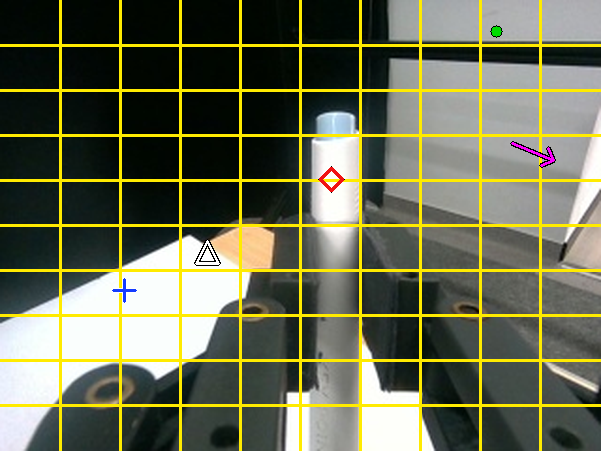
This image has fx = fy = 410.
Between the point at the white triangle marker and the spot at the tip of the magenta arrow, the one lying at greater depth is the spot at the tip of the magenta arrow.
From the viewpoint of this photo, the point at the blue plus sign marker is 44.8 centimeters away.
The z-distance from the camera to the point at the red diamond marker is 9.4 centimeters.
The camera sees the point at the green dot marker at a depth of 129.9 centimeters.
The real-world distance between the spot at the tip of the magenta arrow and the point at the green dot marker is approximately 46.2 centimeters.
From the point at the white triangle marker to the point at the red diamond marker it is 43.1 centimeters.
